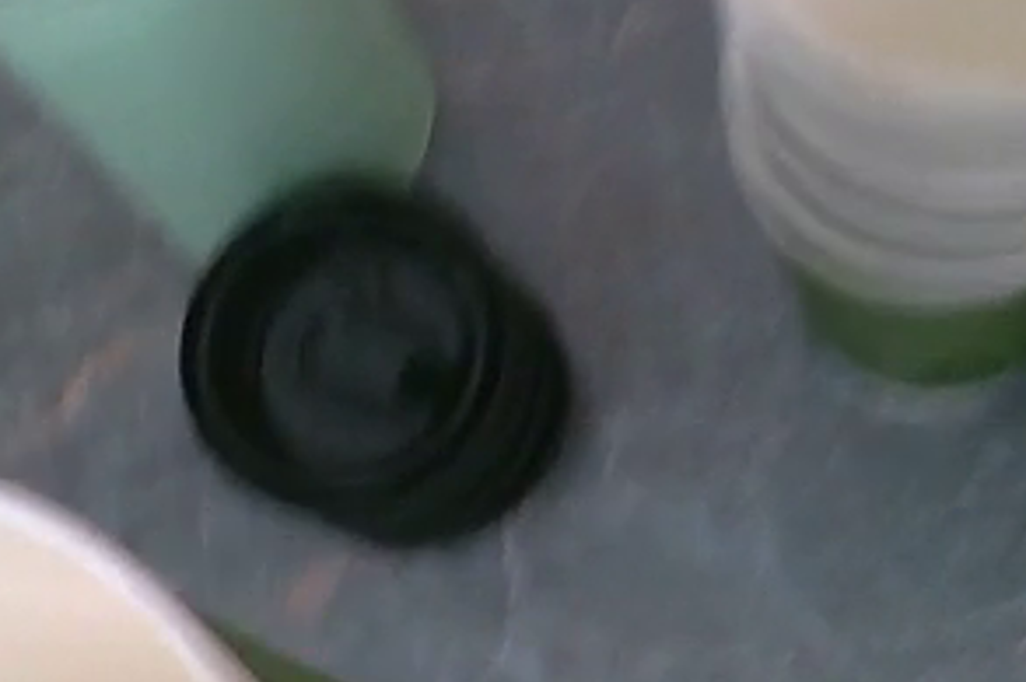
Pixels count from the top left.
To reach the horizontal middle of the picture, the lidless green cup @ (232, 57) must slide right.
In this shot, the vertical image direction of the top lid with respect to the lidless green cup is down.
